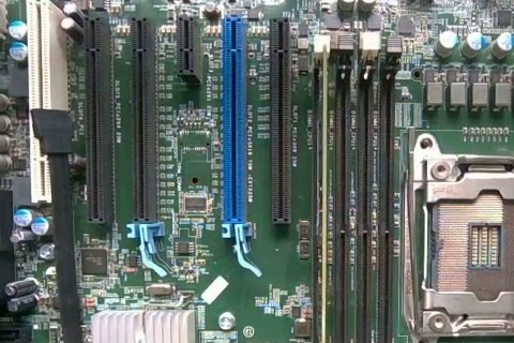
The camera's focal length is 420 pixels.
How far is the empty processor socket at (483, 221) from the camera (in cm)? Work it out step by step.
Actual span: about 8.4 cm
Opposite edges: (483, 157), (484, 337)
Apparent span = sqrt((484 - 483)^2 + (337 - 157)^2) = 180 px
Depth = focal length * actual span / apparent span = 420 * 8.4 / 180 = 19.6 cm
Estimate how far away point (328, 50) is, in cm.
17.4
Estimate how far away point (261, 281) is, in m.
0.20
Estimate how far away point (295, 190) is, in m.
0.20
